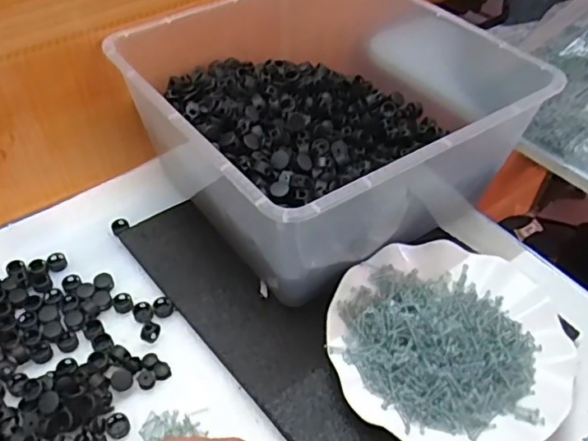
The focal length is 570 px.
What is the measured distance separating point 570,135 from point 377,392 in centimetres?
31.4

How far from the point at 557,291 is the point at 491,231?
0.098 metres

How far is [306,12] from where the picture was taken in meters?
0.644

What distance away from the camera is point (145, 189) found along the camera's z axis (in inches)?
23.17

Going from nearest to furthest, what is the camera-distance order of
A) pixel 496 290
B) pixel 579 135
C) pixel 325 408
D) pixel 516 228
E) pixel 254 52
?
pixel 325 408, pixel 496 290, pixel 579 135, pixel 254 52, pixel 516 228

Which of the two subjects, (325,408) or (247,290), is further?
(247,290)

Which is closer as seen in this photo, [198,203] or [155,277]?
[155,277]

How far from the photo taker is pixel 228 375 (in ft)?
1.478

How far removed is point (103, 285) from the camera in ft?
1.656

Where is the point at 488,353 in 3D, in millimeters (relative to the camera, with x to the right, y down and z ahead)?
(149, 102, 439)

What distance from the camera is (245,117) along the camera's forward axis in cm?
52.4

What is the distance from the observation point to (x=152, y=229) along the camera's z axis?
55.4cm

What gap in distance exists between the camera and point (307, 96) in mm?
621

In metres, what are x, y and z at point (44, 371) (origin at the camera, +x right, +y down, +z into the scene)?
(-0.200, 0.121, 0.443)

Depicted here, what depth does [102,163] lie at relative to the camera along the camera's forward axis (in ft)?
1.996

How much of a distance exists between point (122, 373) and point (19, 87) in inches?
10.86

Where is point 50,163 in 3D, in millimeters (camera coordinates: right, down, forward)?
(-249, -58, 574)

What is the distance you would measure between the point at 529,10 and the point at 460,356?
0.467 metres

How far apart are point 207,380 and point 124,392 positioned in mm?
65

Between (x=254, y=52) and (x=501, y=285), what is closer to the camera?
(x=501, y=285)

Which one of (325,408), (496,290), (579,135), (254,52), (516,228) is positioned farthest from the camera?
(516,228)

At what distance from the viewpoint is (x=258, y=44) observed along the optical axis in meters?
0.654

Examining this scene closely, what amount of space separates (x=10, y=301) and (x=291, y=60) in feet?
1.330
